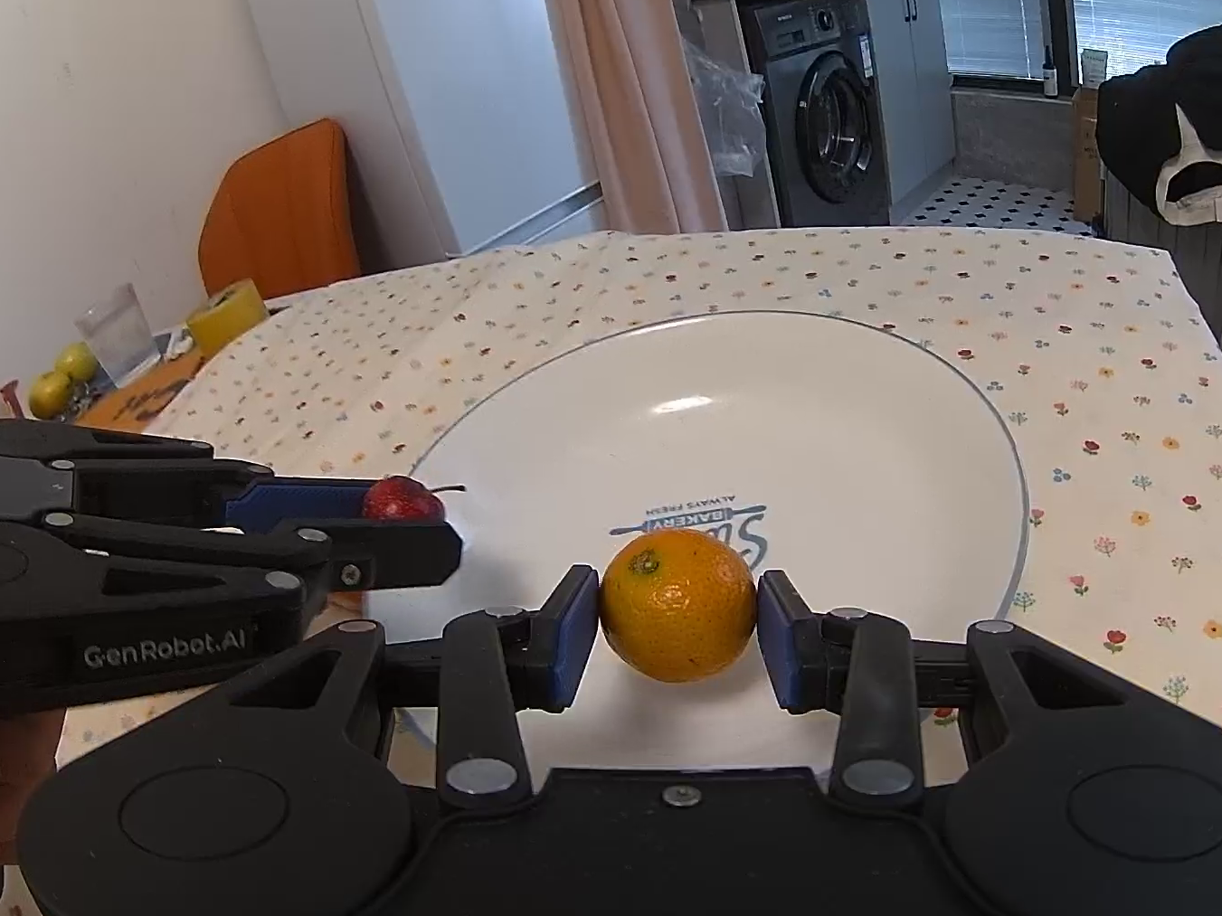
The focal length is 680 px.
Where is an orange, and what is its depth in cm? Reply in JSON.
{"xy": [679, 605], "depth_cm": 13.0}
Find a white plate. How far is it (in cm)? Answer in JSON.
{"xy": [825, 446], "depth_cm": 23.9}
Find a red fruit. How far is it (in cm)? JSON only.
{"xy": [398, 499], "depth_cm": 17.1}
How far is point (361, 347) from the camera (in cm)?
44.3
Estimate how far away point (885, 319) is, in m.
0.32
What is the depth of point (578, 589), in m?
0.13
